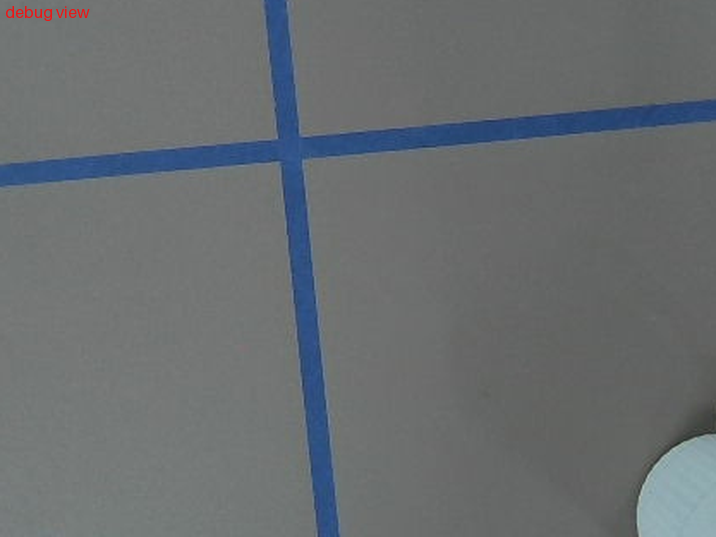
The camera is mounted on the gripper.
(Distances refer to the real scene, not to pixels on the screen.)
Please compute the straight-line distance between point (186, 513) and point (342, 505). 7.0 centimetres
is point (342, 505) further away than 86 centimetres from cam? no
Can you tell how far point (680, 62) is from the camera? 35.8 centimetres
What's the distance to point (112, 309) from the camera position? 36.3 centimetres
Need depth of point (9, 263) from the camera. 36.2 centimetres
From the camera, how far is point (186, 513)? 36.6 centimetres
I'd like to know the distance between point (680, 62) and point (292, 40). 17.7 centimetres
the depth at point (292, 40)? 35.8 centimetres
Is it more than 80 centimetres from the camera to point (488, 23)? no
